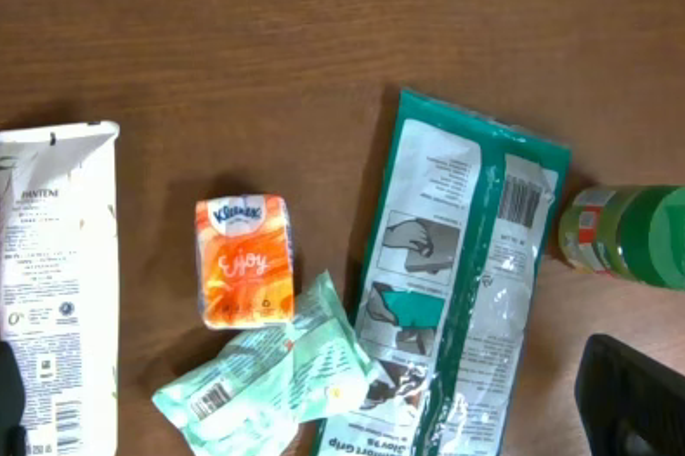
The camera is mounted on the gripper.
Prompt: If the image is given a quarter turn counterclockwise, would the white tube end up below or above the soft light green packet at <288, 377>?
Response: Below.

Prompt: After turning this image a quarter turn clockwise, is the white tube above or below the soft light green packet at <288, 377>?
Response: Above.

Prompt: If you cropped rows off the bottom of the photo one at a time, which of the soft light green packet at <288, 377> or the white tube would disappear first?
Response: The soft light green packet.

